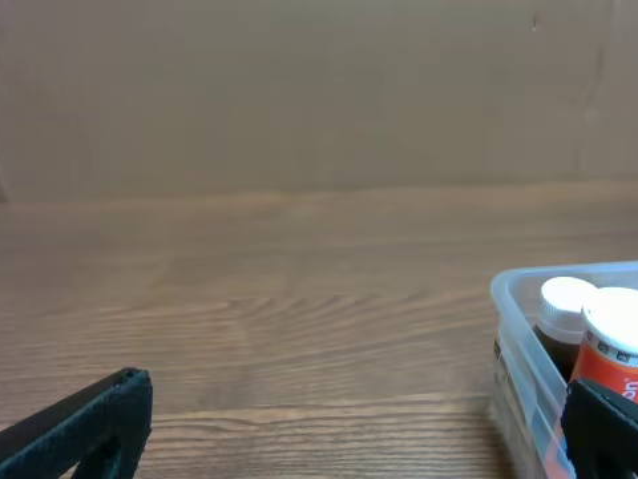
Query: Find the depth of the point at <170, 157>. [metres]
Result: 0.604 m
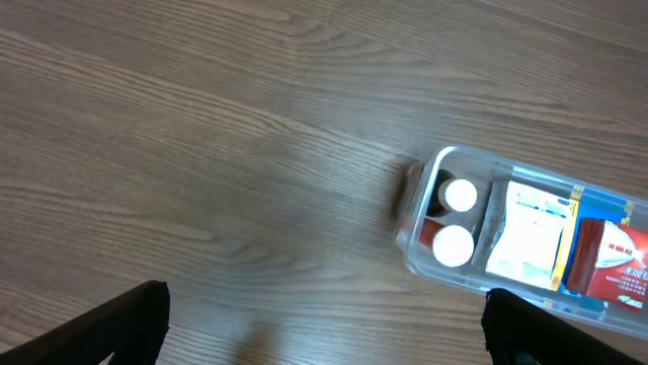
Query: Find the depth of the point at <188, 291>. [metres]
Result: 0.398 m
